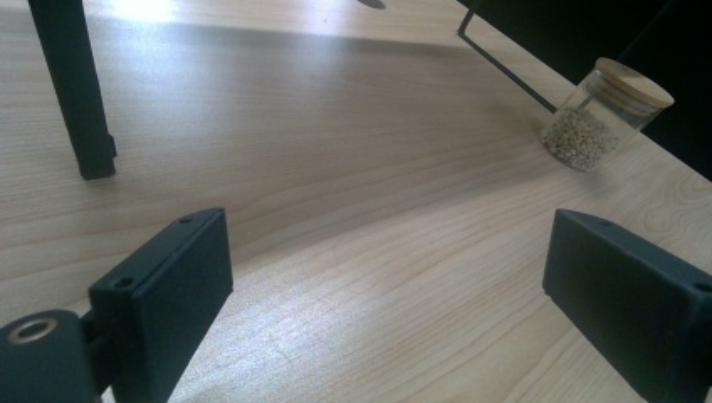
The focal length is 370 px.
If I'm looking through this camera, how far away is the point at (393, 289)? (Unit: centimetres) Round it.
=> 13 cm
Which sits closer to the camera, the worktop at (353, 252) or the point at (328, 323), in this frame?
=> the point at (328, 323)
Where along the depth axis is the point at (284, 361), counting from the camera? (Unit: centimetres) Round it.
=> 10 cm
